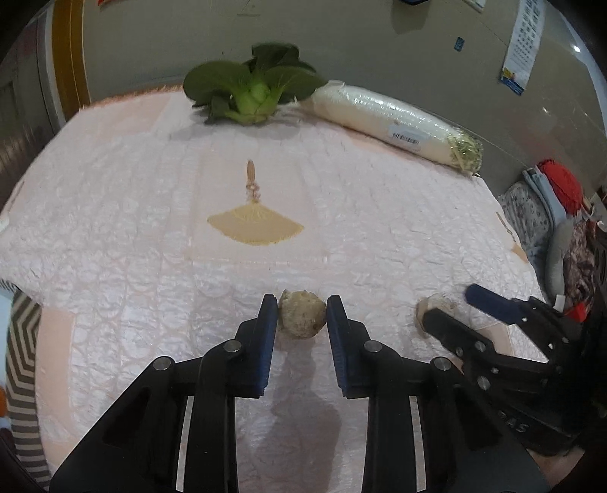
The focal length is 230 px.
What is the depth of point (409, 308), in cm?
16.6
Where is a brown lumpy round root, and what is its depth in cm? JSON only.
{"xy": [302, 319], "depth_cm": 12.5}
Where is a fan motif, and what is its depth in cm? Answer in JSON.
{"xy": [256, 228], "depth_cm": 18.2}
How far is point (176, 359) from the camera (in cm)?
11.5
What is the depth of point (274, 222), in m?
0.188
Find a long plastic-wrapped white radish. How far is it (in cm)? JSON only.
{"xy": [391, 118], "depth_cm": 26.7}
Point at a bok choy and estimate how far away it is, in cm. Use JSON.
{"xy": [254, 91], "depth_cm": 23.4}
